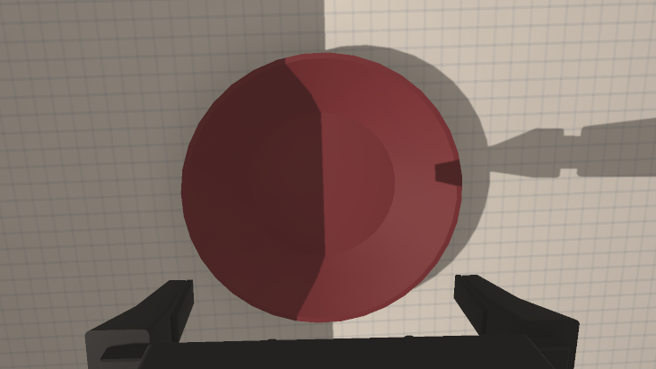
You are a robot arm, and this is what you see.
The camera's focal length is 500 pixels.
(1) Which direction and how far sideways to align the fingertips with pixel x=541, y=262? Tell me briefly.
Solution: Probably 15.2 cm to the right.
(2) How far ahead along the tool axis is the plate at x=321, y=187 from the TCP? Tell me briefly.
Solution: The plate: 13.3 cm.
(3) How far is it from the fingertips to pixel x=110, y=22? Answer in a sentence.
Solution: Pixel x=110, y=22 is 20.3 cm away.
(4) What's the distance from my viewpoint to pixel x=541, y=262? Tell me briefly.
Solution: Close to 32.7 cm.
